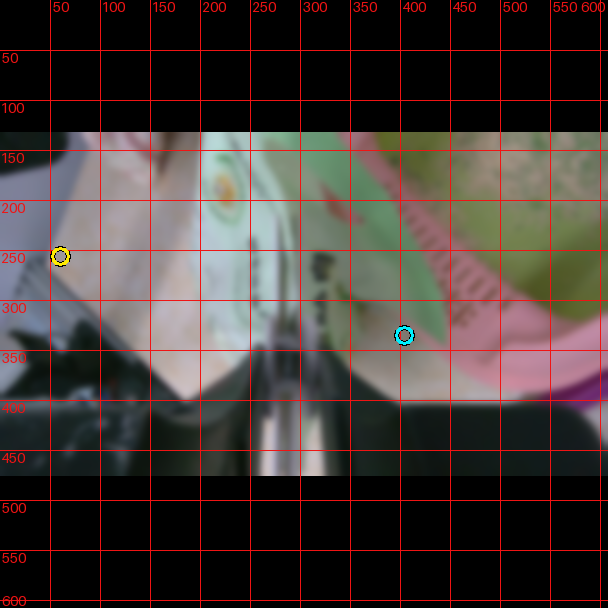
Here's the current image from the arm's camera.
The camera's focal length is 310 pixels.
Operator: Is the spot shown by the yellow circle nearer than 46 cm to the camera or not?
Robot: nope
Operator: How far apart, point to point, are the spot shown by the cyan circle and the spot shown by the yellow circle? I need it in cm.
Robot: 64.4 cm
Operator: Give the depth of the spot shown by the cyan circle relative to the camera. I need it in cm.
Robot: 34.2 cm
